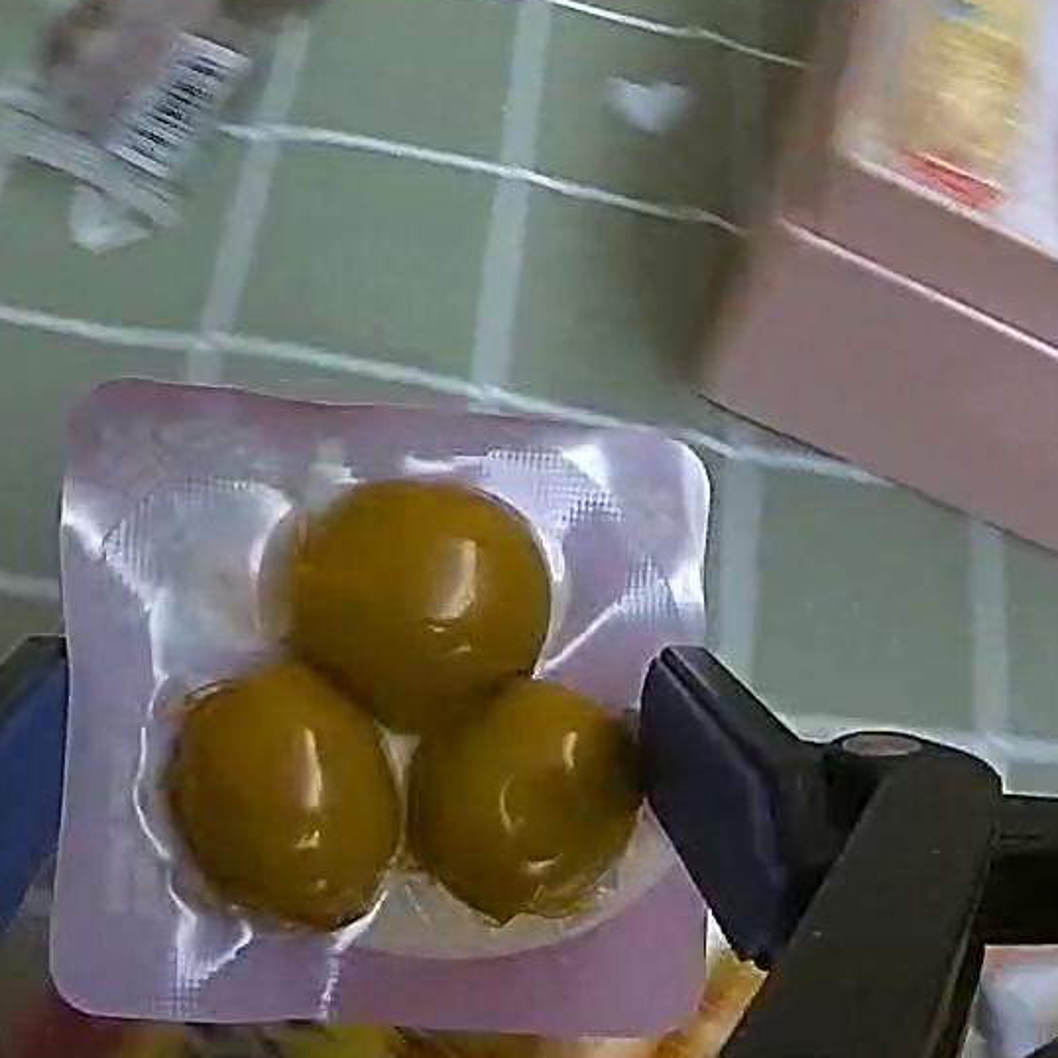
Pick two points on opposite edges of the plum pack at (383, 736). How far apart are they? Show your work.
Actual span ~ 6.0 cm
Endpoints: (374, 1021), (394, 407)
Span in the image = sqrt((394 - 374)**2 + (1021 - 407)**2) = 614 px
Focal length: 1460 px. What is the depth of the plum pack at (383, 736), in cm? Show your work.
Distance from the camera = focal length * actual span / span in the image = 1460 * 6.0 / 614 = 14.3 cm
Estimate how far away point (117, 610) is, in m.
0.135
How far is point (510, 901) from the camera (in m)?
0.124
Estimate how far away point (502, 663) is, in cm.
13.3
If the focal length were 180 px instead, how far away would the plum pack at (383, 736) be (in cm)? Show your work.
Distance from the camera = focal length * actual span / span in the image = 180 * 6.0 / 614 = 1.8 cm
